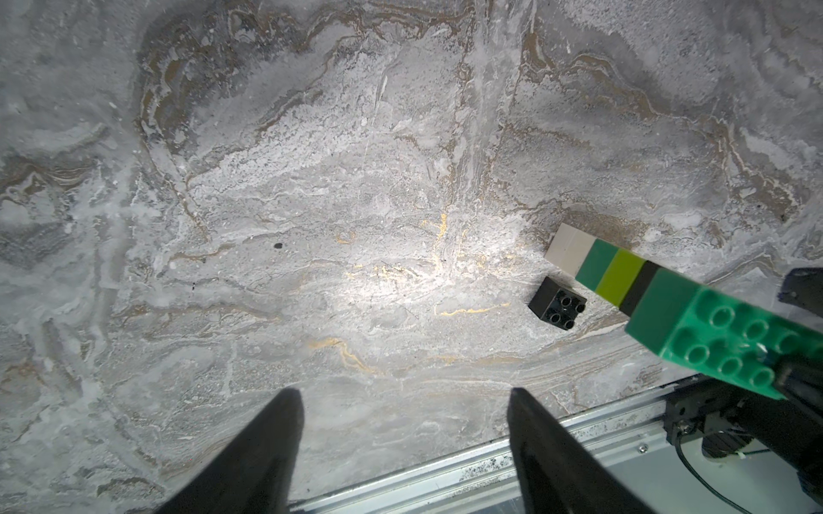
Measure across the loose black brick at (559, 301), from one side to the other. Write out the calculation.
True size: about 3.0 cm
Opposite edges: (547, 322), (566, 289)
Size in the image = sqrt((566 - 547)^2 + (322 - 289)^2) = 38 px
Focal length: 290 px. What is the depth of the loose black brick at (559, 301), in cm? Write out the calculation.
Depth = focal length * true size / size in the image = 290 * 3.0 / 38 = 22.9 cm
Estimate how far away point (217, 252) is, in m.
0.208
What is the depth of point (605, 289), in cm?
17.7
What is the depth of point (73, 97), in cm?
16.9
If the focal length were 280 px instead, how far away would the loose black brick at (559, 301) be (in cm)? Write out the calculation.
Depth = focal length * true size / size in the image = 280 * 3.0 / 38 = 22.1 cm
